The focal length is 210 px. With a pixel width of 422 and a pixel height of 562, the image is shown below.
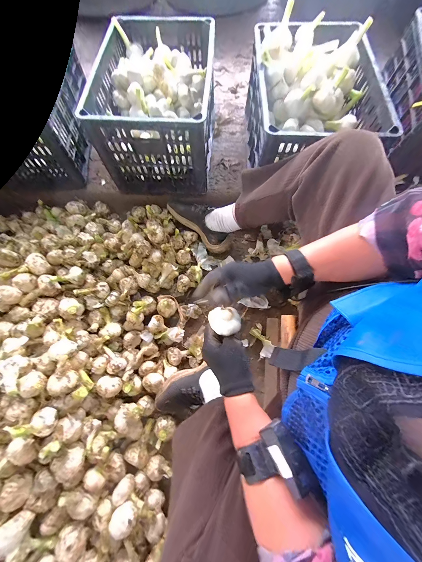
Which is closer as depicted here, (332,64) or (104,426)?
(104,426)

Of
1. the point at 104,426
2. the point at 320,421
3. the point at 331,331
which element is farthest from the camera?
the point at 104,426

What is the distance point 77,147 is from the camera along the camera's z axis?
0.675 metres

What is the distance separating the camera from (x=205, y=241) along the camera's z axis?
0.671m

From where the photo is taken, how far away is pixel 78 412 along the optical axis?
1.628 feet

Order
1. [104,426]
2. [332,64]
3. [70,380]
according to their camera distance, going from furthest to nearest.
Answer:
[332,64]
[104,426]
[70,380]

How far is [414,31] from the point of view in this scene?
66.9cm

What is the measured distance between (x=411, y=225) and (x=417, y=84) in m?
0.663

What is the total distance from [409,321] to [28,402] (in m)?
0.651

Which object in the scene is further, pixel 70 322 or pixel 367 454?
pixel 70 322

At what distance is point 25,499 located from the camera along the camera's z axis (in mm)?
415

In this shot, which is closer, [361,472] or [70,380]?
[361,472]

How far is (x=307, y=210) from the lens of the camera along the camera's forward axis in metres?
0.427

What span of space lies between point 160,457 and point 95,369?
0.278 metres

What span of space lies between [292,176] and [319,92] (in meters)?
0.291

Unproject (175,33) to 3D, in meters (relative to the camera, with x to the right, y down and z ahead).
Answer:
(-0.112, -0.774, 0.644)

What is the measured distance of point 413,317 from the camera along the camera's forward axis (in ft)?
0.516

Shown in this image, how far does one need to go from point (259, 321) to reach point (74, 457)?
0.534 meters

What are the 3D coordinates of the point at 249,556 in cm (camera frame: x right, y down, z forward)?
(5.0, 36.4, 27.2)

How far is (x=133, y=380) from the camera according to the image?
1.825ft

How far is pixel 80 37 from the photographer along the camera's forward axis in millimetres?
979

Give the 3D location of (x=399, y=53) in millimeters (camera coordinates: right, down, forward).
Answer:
(636, -769, 695)

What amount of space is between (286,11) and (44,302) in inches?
41.39
